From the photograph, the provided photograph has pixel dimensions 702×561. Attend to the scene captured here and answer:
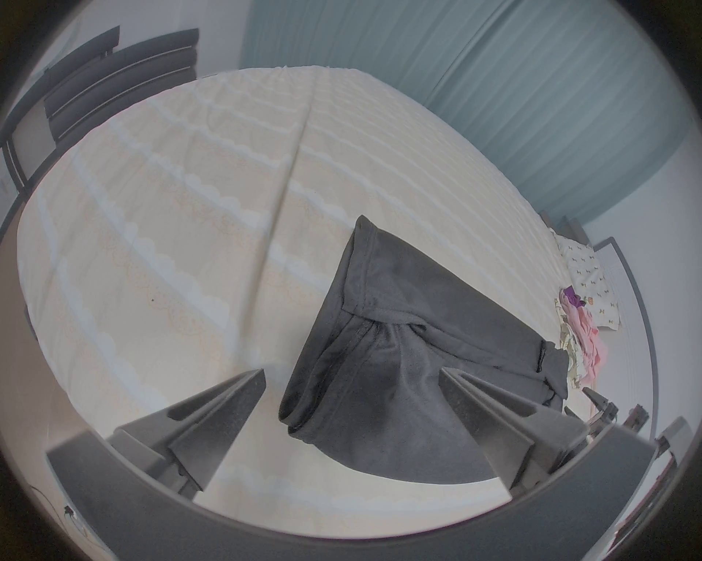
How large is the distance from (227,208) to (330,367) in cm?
16.1

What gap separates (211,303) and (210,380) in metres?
0.05

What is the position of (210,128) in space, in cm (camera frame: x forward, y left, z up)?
(17.8, 19.3, 21.1)

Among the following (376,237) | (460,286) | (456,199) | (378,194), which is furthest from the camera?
(456,199)

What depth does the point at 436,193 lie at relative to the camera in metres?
0.30

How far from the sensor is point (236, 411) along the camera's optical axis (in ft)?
0.21

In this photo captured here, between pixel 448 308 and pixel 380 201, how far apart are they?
0.494 ft

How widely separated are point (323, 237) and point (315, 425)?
15.0cm

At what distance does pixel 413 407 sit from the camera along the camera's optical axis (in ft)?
0.42

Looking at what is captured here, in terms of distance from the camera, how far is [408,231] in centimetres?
22.6

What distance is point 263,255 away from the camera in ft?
0.47

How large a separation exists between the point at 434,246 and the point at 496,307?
0.414 feet

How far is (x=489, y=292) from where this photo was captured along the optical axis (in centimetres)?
25.2

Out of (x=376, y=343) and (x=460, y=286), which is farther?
(x=460, y=286)

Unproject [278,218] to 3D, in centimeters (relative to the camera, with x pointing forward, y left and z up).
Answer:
(16.2, 6.6, 5.7)

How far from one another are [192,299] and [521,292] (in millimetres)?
506

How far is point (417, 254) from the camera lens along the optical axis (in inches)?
7.35

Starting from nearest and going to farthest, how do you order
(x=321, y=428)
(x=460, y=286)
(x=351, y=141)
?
(x=321, y=428), (x=460, y=286), (x=351, y=141)

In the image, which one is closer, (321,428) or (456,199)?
(321,428)

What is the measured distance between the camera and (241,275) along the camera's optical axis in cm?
13.1

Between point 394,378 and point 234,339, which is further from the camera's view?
point 394,378

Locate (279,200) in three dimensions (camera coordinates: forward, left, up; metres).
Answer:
(0.170, 0.069, 0.078)

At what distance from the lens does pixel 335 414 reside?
0.11 meters
